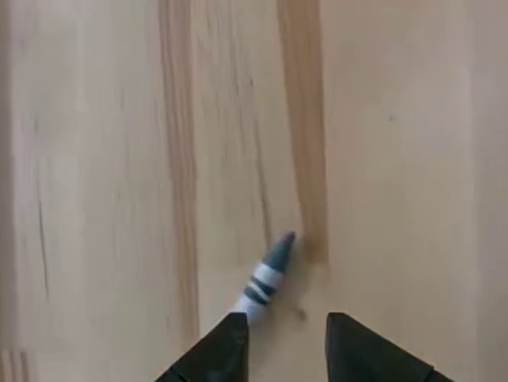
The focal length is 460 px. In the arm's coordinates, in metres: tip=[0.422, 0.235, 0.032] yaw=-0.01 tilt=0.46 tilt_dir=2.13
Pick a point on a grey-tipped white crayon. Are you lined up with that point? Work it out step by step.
Grey-tipped white crayon: pixel (254, 300)
Where the gripper would land: (313, 321)
Error right in the picture ≈ -0.018 m
Error up in the picture ≈ 0.007 m
Picture right, in the arm's axes = (cos(yaw), sin(yaw)) = (cos(-0.01), sin(-0.01)) = (1.000, -0.010)
Picture up, in the arm's axes = (-sin(yaw), cos(yaw)) = (0.010, 1.000)
Move = error right × picture right + error up × picture up = -0.018 × (1.000, -0.010) + 0.007 × (0.010, 1.000) = (-0.018, 0.007) m
Target = tip + move = (0.422, 0.235) + (-0.018, 0.007) = (0.404, 0.242) m
Distance to move = √((-0.018)² + 0.007²) = 0.019 m
Lined up (within 0.02 m)? 0.019 < 0.02, so yes
